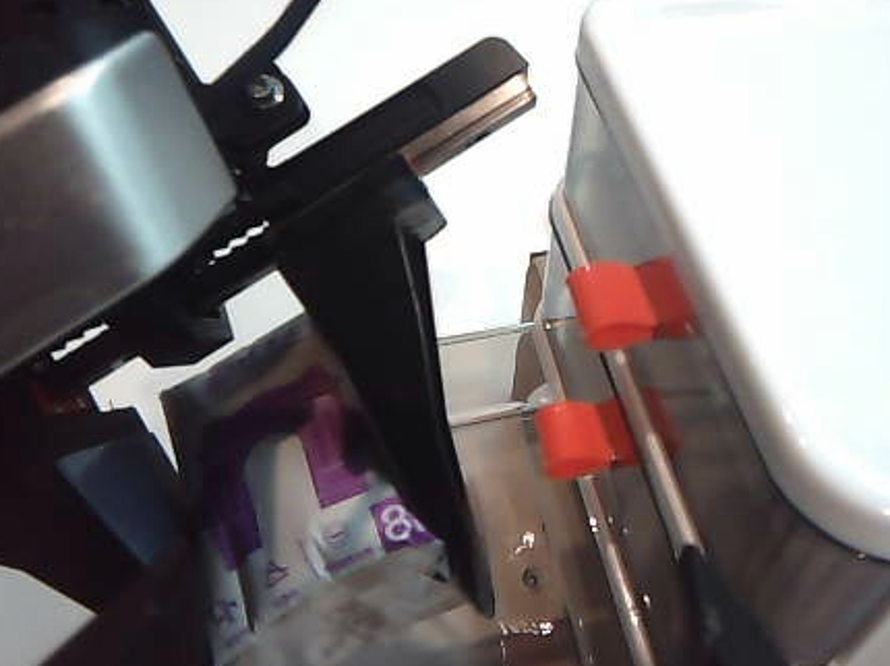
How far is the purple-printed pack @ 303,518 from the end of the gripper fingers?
It measures 9.0 cm.

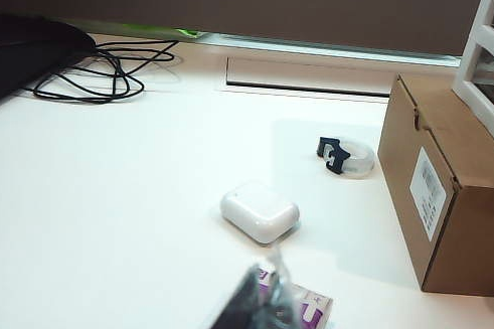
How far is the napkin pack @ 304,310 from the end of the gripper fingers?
It measures 17.2 cm.

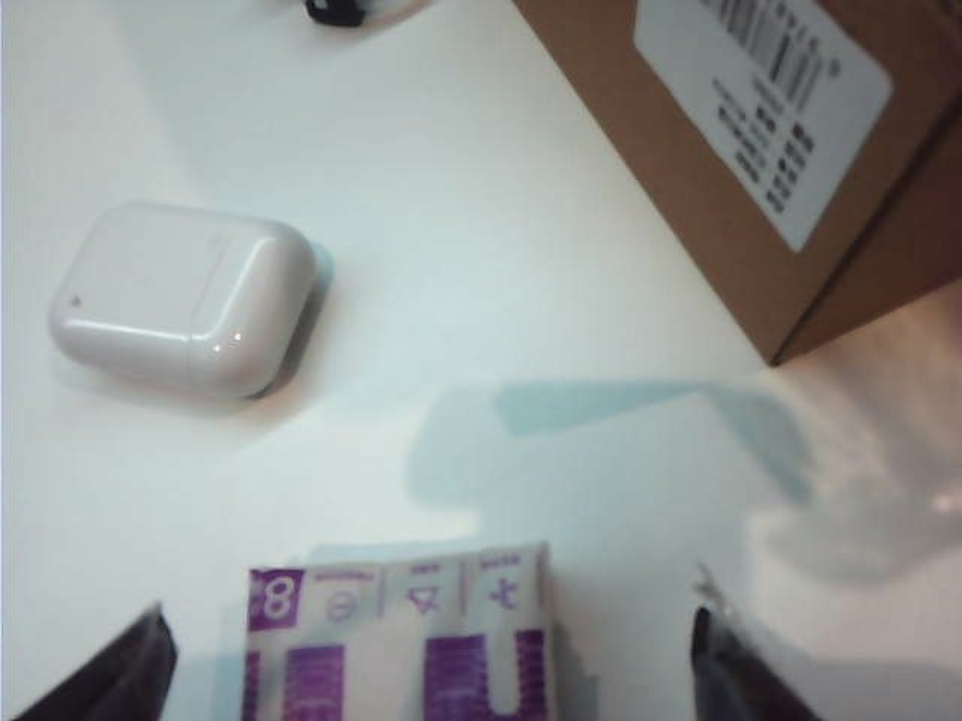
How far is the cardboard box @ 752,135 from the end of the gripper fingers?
It measures 9.6 cm.

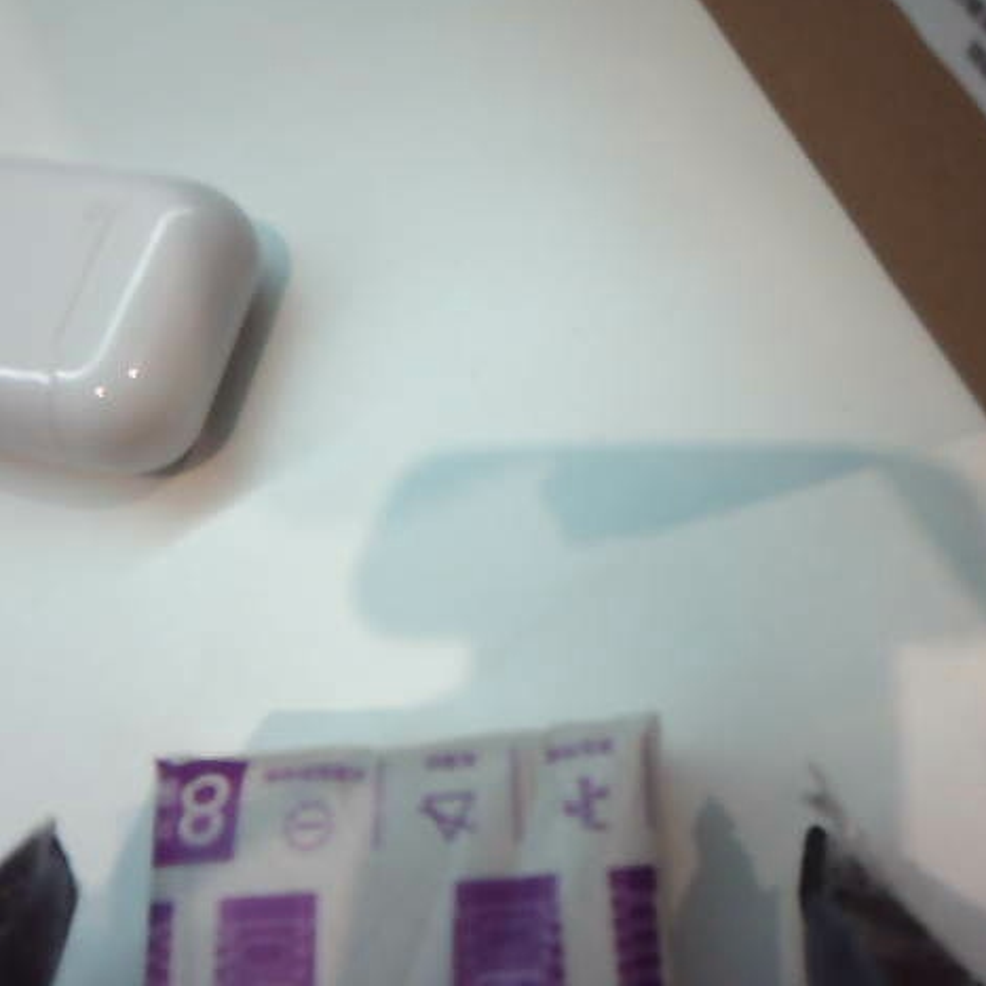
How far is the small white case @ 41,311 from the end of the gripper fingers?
It measures 8.5 cm.

